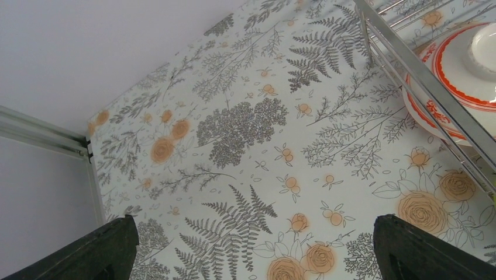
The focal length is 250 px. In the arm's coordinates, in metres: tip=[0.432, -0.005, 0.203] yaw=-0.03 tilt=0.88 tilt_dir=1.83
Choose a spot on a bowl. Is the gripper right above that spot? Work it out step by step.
Bowl: pixel (458, 58)
Going straight down, the gripper lands at: (317, 239)
Gap right in the picture ≈ 0.134 m
Gap up in the picture ≈ 0.130 m
Picture right, in the arm's axes = (cos(yaw), sin(yaw)) = (cos(-0.03), sin(-0.03)) = (1.000, -0.030)
Picture up, in the arm's axes = (-sin(yaw), cos(yaw)) = (0.030, 1.000)
Move = gap right * picture right + gap up * picture up = 0.134 * (1.000, -0.030) + 0.130 * (0.030, 1.000) = (0.138, 0.126) m
Target = tip + move = (0.432, -0.005) + (0.138, 0.126) = (0.570, 0.121) m
Length of the move = sqrt(0.138^2 + 0.126^2) = 0.187 m
Lined up (within 0.02 m)? 0.187 >= 0.02, so no
